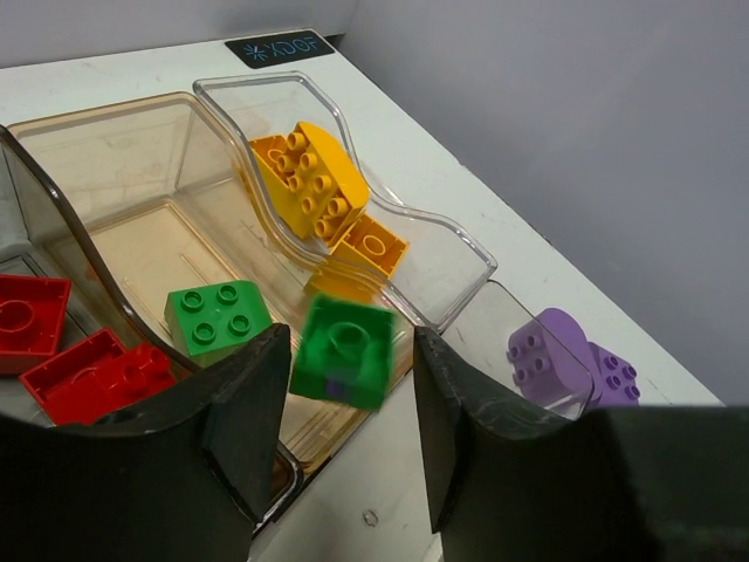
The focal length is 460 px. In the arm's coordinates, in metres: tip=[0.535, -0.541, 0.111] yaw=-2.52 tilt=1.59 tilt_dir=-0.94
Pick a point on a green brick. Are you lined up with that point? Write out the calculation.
Green brick: pixel (342, 349)
Spot straight below the gripper: (349, 337)
Offset right in the image ≈ -0.002 m
Offset up in the image ≈ -0.007 m
Image right, in the arm's axes = (cos(yaw), sin(yaw)) = (cos(-2.52), sin(-2.52)) = (-0.813, -0.582)
Image up, in the arm's axes = (-sin(yaw), cos(yaw)) = (0.582, -0.813)
Move = offset right * image right + offset up * image up = -0.002 * (-0.813, -0.582) + (-0.007) * (0.582, -0.813) = (-0.002, 0.007) m
New position = tip + move = (0.535, -0.541) + (-0.002, 0.007) = (0.533, -0.534) m
Length of the move = sqrt((-0.002)^2 + 0.007^2) = 0.007 m
Lined up (within 0.02 m)? 0.007 < 0.02, so yes
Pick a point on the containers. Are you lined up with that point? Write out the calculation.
Containers: pixel (141, 118)
Spot straight below the gripper: (349, 337)
Offset right in the image ≈ -0.093 m
Offset up in the image ≈ 0.100 m
Image right, in the arm's axes = (cos(yaw), sin(yaw)) = (cos(-2.52), sin(-2.52)) = (-0.813, -0.582)
Image up, in the arm's axes = (-sin(yaw), cos(yaw)) = (0.582, -0.813)
Move = offset right * image right + offset up * image up = -0.093 * (-0.813, -0.582) + 0.100 * (0.582, -0.813) = (0.134, -0.027) m
New position = tip + move = (0.535, -0.541) + (0.134, -0.027) = (0.669, -0.568) m
Length of the move = sqrt(0.134^2 + (-0.027)^2) = 0.137 m
Lined up (within 0.02 m)? 0.137 >= 0.02, so no
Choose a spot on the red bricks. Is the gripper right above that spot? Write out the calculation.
Red bricks: pixel (70, 363)
Spot straight below the gripper: (349, 337)
Offset right in the image ≈ -0.084 m
Offset up in the image ≈ 0.000 m
Image right, in the arm's axes = (cos(yaw), sin(yaw)) = (cos(-2.52), sin(-2.52)) = (-0.813, -0.582)
Image up, in the arm's axes = (-sin(yaw), cos(yaw)) = (0.582, -0.813)
Move = offset right * image right + offset up * image up = -0.084 * (-0.813, -0.582) + 0.000 * (0.582, -0.813) = (0.068, 0.049) m
New position = tip + move = (0.535, -0.541) + (0.068, 0.049) = (0.603, -0.492) m
Length of the move = sqrt(0.068^2 + 0.049^2) = 0.084 m
Lined up (within 0.02 m)? 0.084 >= 0.02, so no
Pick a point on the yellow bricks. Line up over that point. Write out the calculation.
Yellow bricks: pixel (310, 176)
Spot straight below the gripper: (349, 337)
Offset right in the image ≈ -0.012 m
Offset up in the image ≈ 0.118 m
Image right, in the arm's axes = (cos(yaw), sin(yaw)) = (cos(-2.52), sin(-2.52)) = (-0.813, -0.582)
Image up, in the arm's axes = (-sin(yaw), cos(yaw)) = (0.582, -0.813)
Move = offset right * image right + offset up * image up = -0.012 * (-0.813, -0.582) + 0.118 * (0.582, -0.813) = (0.078, -0.089) m
New position = tip + move = (0.535, -0.541) + (0.078, -0.089) = (0.613, -0.630) m
Length of the move = sqrt(0.078^2 + (-0.089)^2) = 0.118 m
Lined up before moving (within 0.02 m)? 0.118 >= 0.02, so no
